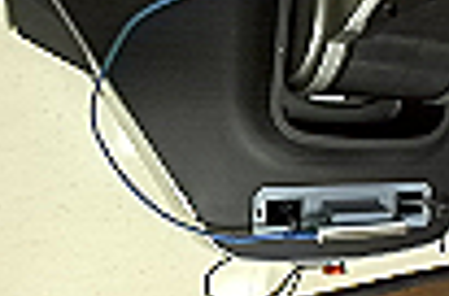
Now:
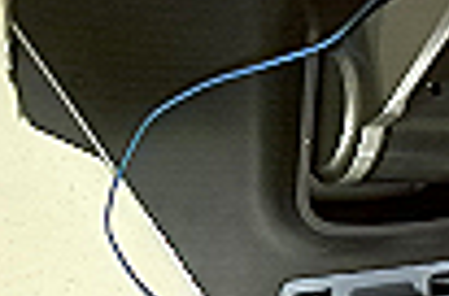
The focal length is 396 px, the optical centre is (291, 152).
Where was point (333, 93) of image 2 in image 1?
[305, 6]
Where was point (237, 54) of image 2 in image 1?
out of view
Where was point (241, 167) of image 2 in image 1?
[220, 75]
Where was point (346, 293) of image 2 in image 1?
[316, 204]
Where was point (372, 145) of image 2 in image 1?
[337, 54]
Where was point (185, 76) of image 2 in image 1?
out of view
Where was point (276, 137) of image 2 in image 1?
[254, 47]
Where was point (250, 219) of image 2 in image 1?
[228, 125]
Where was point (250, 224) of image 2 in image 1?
[228, 129]
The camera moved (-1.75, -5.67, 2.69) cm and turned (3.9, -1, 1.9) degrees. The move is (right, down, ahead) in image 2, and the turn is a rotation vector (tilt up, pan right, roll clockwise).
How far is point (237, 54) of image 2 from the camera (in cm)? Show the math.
In image 1: out of view, so can't triangulate
Depth by eye ~ 33.4 cm
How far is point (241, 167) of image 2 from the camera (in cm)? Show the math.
In image 1: (220, 75)
Lens distortion: small
With the camera's turn undone = (220, 75) rotated by (-3.9, 1, -1.9) degrees = (226, 105)
Parallax in y = 105 - 167 = -62 px
Pixels from centre = 105 - 152 = -47 px
Depth = (focal length * move down - pixels from centre * move ahead) / parallax = (396 * (-5.67) - (-47) * 2.69) / (-62) = (-2245.32 - (-126.43)) / (-62) = -2118.89 / (-62) = 34.2 cm
